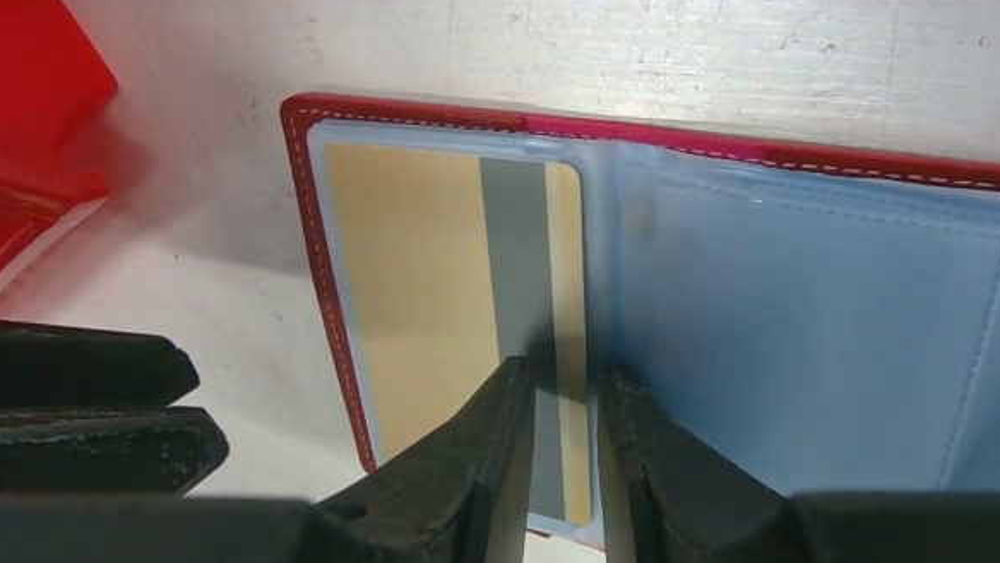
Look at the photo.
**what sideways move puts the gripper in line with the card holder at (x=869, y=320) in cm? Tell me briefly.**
For the card holder at (x=869, y=320): 5 cm to the right.

